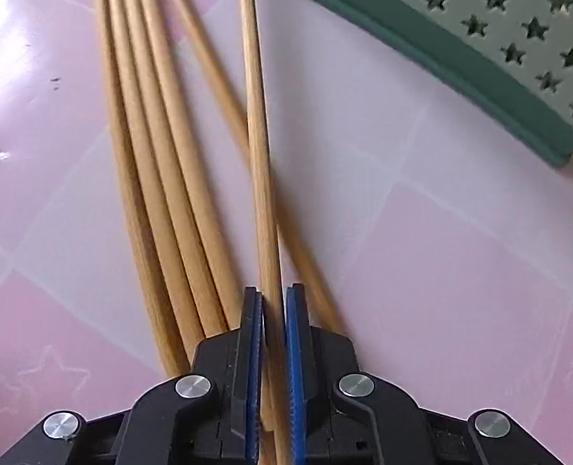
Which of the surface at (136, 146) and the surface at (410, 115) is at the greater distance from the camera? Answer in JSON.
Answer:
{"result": "surface at (410, 115)"}
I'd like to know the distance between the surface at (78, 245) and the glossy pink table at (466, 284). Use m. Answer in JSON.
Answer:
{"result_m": 0.127}
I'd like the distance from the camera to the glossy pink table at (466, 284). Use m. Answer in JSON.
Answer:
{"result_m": 0.139}
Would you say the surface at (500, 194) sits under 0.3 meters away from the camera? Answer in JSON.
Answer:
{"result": true}
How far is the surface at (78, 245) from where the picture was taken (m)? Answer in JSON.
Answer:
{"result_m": 0.122}
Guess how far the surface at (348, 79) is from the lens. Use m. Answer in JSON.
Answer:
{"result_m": 0.152}
